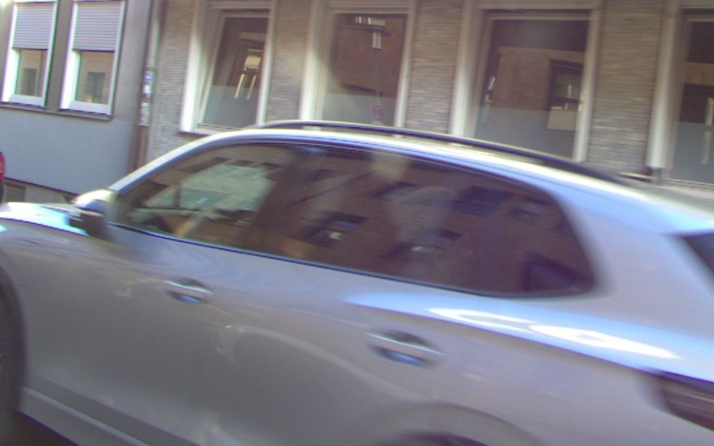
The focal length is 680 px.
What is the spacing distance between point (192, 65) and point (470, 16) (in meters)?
3.67

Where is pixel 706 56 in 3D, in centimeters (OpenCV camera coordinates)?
(425, -194, 758)

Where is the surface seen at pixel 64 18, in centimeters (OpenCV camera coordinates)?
(-394, -272, 983)

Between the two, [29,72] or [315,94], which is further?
[29,72]

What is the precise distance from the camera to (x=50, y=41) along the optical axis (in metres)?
9.99

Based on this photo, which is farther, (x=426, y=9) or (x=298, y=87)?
(x=298, y=87)

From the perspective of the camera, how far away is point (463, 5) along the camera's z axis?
5.92 metres

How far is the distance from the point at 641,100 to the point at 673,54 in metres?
0.43

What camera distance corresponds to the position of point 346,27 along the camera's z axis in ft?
23.9

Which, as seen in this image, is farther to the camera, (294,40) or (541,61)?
(541,61)

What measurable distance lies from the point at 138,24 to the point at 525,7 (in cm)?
516

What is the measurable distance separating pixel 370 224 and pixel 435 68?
3870 millimetres

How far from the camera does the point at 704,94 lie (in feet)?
31.0

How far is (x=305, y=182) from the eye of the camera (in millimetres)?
2492

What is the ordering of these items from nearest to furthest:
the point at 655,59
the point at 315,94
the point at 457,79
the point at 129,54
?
the point at 655,59
the point at 457,79
the point at 315,94
the point at 129,54

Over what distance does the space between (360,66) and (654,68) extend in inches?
257

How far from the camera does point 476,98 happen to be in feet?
20.0

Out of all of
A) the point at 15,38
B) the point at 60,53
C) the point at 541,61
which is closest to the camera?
the point at 541,61

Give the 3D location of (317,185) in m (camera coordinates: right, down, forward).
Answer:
(-0.13, -0.13, 2.48)

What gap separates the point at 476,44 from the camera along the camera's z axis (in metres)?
5.98

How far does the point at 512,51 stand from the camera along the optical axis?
240 inches

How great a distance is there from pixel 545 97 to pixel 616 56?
285cm

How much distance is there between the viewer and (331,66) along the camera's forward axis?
23.9ft
